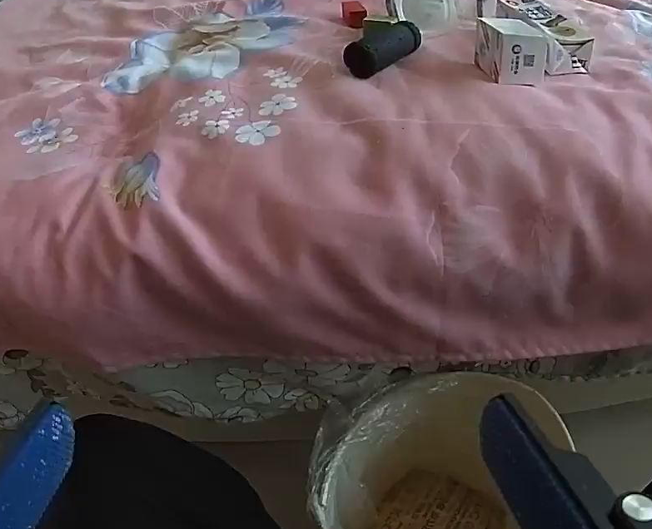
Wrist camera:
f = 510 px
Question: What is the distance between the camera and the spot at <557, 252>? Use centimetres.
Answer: 33.6 centimetres.

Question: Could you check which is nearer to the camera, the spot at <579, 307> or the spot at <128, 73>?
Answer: The spot at <579, 307>.

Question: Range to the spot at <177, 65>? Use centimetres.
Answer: 46.4 centimetres.

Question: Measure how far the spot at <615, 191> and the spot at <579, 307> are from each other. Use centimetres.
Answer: 9.4 centimetres.

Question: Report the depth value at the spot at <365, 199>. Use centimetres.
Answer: 33.3 centimetres.

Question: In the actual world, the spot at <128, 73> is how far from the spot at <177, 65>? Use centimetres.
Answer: 6.3 centimetres.

